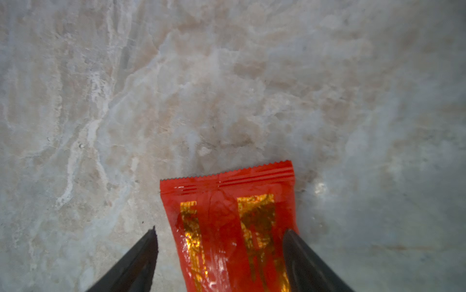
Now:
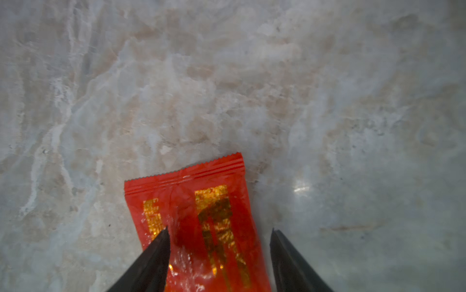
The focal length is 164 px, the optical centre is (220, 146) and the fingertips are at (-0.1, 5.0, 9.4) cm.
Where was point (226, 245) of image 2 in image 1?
[267, 254]
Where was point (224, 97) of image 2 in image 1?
[274, 98]
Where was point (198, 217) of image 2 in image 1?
[239, 224]
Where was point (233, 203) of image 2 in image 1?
[278, 213]
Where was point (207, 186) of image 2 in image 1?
[250, 193]
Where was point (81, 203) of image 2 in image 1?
[115, 198]
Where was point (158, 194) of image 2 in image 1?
[196, 197]
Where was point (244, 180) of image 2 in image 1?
[293, 191]
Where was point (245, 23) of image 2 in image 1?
[306, 14]
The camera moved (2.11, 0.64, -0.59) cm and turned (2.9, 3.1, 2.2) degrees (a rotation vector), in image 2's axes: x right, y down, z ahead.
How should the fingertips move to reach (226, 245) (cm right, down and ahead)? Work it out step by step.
Same point in image 1: (267, 254)
Lens distortion: small
With the camera's turn undone = (267, 254) rotated by (-2.9, -3.1, -2.2) degrees = (263, 263)
Disparity in x = 263 − 226 = 37 px
Pixels from centre = 263 − 220 = 43 px
Depth = (focal length × move right − pixels from centre × move ahead) ÷ disparity = (164 × 2.11 − 43 × (-0.59)) ÷ 37 = (346.04 − (-25.37)) ÷ 37 = 371.41 ÷ 37 = 10.0 cm
Right of the camera ≈ 0.4 cm
Down from the camera ≈ 5.7 cm
Offset = (right, down, depth) − fingertips = (0.4, 5.7, 10.0) − (-0.1, 5.0, 9.4) = (0.5, 0.7, 0.6) cm
Between the fingers? yes
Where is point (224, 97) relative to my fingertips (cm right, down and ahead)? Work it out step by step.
Same point in image 1: (274, 98)
Lens distortion: small
With the camera's turn undone = (274, 98) rotated by (-2.9, -3.1, -2.2) degrees = (262, 106)
Disparity in x = 262 − 224 = 38 px
Pixels from centre = 262 − 220 = 42 px
Depth = (focal length × move right − pixels from centre × move ahead) ÷ disparity = (164 × 2.11 − 42 × (-0.59)) ÷ 38 = (346.04 − (-24.78)) ÷ 38 = 370.82 ÷ 38 = 9.8 cm
Right of the camera ≈ 0.2 cm
Down from the camera ≈ -2.7 cm
Offset = (right, down, depth) − fingertips = (0.2, -2.7, 9.8) − (-0.1, 5.0, 9.4) = (0.3, -7.7, 0.4) cm
Between the fingers? no
